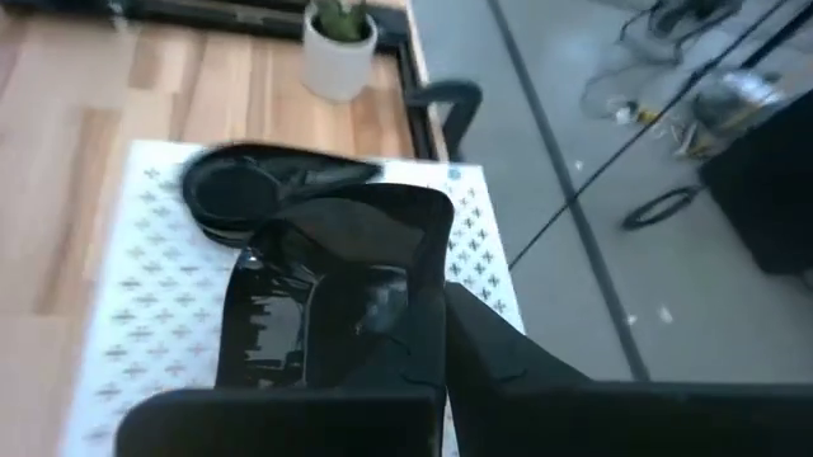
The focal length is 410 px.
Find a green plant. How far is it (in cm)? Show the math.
Pixel: (339, 23)
Edge pixels: (315, 21), (365, 21)
Size in the image = 365 − 315 = 50 px
Real size ≈ 5.1 cm
Depth = focal length × real size / size in the image = 410 × 5.1 / 50 = 41.8 cm
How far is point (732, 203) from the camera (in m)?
1.992
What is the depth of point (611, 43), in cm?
259.0
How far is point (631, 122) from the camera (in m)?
2.199
